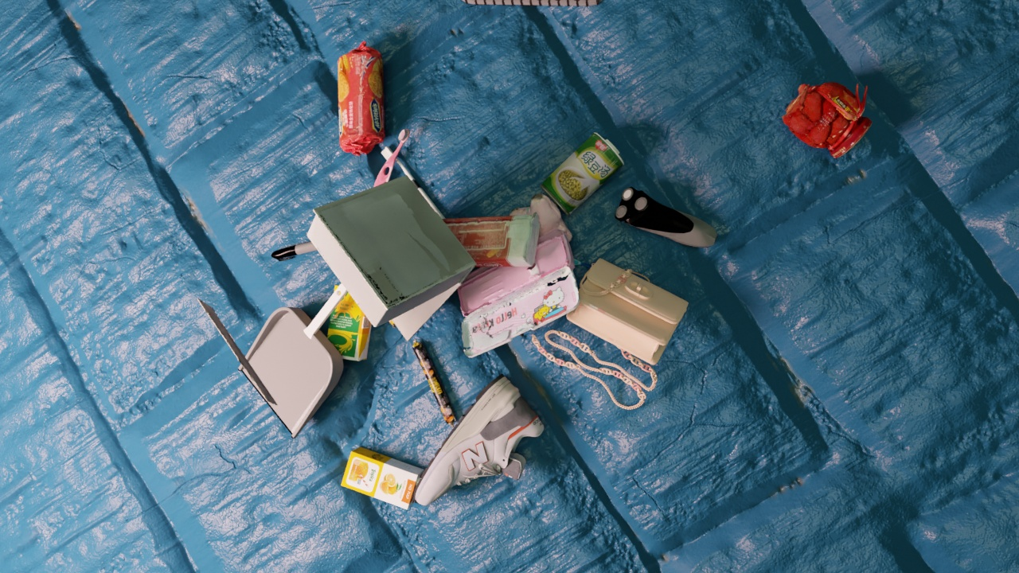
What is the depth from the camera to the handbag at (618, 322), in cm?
112.6
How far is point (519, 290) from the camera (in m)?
1.083
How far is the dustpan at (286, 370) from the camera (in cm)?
117.2
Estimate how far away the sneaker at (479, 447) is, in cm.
113.1
